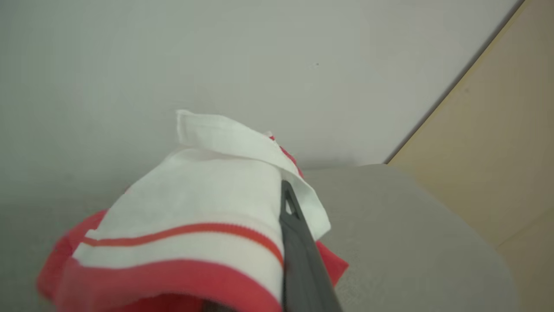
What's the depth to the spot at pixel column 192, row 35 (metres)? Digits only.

0.252

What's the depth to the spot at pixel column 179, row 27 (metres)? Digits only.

0.239

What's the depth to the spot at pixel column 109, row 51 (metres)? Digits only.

0.226

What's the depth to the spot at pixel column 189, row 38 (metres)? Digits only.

0.252

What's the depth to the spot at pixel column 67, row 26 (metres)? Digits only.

0.197

